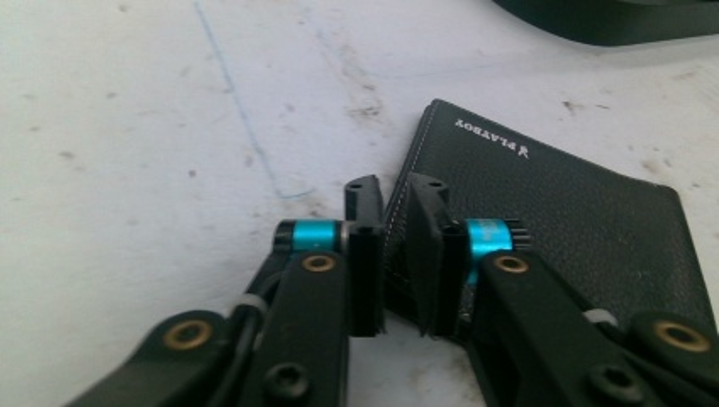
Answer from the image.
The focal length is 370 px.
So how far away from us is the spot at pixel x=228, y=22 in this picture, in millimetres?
183 millimetres

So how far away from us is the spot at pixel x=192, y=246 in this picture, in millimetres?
117 millimetres

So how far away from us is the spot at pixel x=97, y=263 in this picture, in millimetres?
108 millimetres

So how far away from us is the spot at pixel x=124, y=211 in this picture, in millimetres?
119 millimetres

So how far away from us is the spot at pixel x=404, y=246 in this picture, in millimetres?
111 millimetres

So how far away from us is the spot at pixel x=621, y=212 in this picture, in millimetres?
148 millimetres

